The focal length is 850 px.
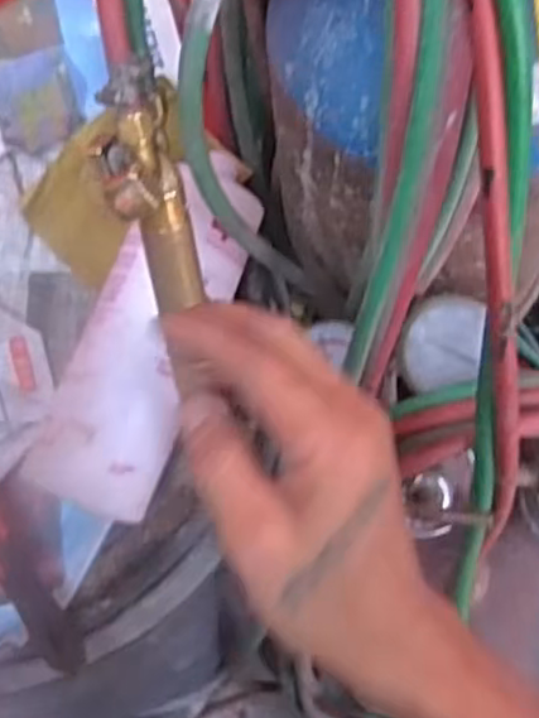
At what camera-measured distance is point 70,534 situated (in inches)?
22.07

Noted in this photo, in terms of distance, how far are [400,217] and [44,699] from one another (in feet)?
3.791

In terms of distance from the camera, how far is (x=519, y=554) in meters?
0.604

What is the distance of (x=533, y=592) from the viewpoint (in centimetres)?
60.6

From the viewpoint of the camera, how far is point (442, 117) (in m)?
0.375

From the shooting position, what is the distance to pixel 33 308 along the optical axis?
0.575 meters

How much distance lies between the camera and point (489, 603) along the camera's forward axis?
611 millimetres

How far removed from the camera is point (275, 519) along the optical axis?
1.017 ft

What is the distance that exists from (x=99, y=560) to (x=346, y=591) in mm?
270

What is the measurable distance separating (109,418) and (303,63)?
0.761 feet

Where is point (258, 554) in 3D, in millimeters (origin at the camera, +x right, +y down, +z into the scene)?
(-4, 66, 311)

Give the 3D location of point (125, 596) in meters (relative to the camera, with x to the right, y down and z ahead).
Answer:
(-0.089, 0.141, 0.549)

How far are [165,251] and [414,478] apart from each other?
19.7 cm

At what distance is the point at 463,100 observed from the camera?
369 millimetres

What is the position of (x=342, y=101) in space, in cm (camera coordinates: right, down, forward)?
(4.0, -14.2, 44.8)

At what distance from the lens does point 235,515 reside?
0.313 meters
